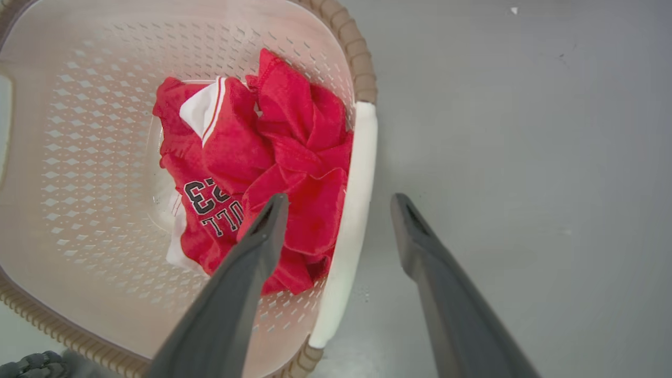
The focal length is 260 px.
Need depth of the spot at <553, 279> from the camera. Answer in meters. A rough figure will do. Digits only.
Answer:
0.25
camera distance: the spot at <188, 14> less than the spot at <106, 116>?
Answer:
Yes.
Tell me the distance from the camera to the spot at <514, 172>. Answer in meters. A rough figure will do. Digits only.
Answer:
0.26
